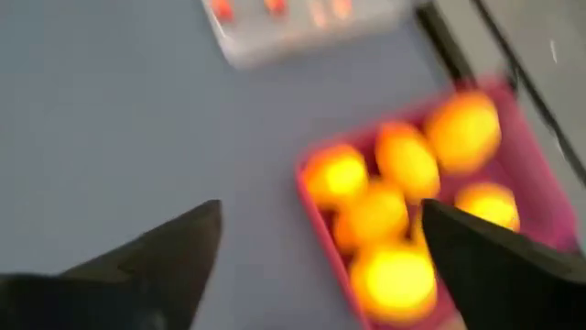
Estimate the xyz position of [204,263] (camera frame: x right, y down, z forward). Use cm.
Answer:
(-2.7, 3.0, 8.9)

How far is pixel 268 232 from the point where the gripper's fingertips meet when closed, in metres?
0.21

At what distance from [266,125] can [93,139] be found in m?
0.17

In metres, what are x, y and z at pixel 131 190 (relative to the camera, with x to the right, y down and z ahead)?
(-0.159, 0.024, 0.290)

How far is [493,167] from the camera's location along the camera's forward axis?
0.37 meters

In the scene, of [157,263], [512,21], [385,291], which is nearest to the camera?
[157,263]

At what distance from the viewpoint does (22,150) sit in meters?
0.28

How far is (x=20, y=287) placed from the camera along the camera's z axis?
0.04 metres

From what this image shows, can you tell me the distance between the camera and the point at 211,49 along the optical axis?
330 mm

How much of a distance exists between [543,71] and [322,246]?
40.1 cm

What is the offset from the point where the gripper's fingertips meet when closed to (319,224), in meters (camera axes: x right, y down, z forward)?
(0.014, 0.037, 0.173)

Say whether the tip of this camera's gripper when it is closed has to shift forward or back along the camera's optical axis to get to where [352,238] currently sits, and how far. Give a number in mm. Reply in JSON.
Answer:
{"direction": "forward", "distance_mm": 176}

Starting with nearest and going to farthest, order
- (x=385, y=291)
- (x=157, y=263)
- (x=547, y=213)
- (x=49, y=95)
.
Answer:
(x=157, y=263), (x=385, y=291), (x=49, y=95), (x=547, y=213)

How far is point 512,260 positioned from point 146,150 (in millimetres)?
307

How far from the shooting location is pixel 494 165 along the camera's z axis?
36.6 centimetres

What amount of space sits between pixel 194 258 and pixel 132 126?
0.872ft

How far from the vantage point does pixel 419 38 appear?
38.4 centimetres

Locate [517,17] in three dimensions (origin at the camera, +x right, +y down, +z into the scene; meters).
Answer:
(0.321, -0.211, 0.420)

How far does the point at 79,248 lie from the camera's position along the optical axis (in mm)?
273

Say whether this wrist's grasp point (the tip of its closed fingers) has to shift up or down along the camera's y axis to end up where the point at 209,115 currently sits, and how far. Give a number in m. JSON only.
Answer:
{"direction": "up", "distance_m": 0.072}

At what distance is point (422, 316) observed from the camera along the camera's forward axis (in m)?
0.30

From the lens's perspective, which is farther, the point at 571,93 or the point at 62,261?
the point at 571,93

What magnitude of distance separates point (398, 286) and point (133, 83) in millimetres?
328

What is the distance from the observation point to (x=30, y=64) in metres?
0.29

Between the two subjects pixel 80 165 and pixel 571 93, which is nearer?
pixel 80 165

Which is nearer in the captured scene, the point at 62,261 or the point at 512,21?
the point at 62,261

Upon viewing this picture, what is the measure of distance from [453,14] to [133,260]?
47.6 centimetres
